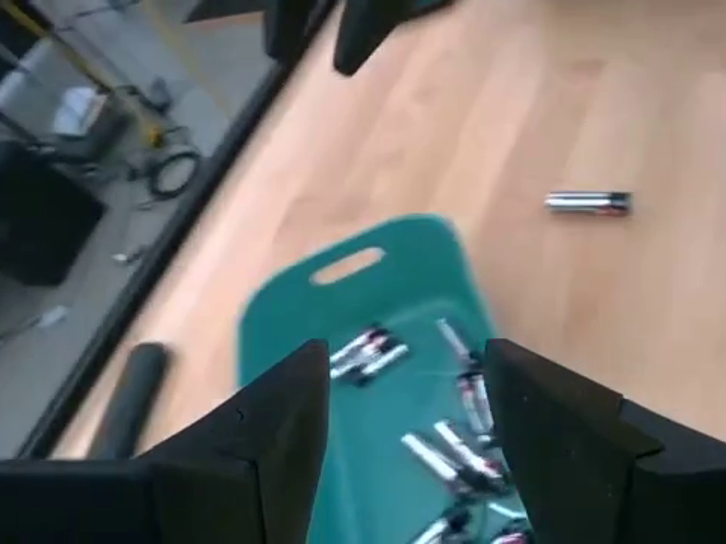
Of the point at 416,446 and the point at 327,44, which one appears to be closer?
the point at 416,446

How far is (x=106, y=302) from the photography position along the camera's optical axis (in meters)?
2.11

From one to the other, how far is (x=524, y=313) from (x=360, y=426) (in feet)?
0.41

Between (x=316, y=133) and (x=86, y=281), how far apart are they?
215.0 centimetres

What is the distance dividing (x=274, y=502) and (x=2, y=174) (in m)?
2.67

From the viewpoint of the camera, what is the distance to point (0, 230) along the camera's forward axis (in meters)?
2.15

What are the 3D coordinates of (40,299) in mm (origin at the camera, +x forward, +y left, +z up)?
(2343, 1559, -135)

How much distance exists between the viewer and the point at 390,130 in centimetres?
46.1

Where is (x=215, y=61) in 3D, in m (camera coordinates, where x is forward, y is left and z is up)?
(2.998, 0.902, 1.291)

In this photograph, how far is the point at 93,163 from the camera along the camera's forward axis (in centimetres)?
289.5

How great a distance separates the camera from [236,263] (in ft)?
1.50

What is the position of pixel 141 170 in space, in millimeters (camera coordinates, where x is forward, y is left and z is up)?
(2648, 1200, 553)

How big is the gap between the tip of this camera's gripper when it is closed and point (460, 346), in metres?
0.21

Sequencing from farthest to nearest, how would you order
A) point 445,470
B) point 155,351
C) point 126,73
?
point 126,73, point 155,351, point 445,470

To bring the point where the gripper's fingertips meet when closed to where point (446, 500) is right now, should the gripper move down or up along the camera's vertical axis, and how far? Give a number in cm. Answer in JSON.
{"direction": "down", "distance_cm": 10.6}

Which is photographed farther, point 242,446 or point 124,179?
point 124,179

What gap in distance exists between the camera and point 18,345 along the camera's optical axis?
2.21 m

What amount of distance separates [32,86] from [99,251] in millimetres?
1425

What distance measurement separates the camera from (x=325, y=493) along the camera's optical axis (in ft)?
0.94

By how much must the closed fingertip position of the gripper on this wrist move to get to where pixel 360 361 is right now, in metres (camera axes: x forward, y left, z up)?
(0.220, 0.011, -0.040)

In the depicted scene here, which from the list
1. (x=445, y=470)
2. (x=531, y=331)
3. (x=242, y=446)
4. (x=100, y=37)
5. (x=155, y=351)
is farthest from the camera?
(x=100, y=37)

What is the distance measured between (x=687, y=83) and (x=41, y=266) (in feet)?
8.62

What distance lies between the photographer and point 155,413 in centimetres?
40.4

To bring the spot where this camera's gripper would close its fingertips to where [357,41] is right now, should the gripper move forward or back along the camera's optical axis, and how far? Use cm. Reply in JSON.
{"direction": "forward", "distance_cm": 7.0}

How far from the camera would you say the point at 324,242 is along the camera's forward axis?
421 mm

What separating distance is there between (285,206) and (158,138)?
2.63 meters

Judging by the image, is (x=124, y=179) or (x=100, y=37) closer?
(x=124, y=179)
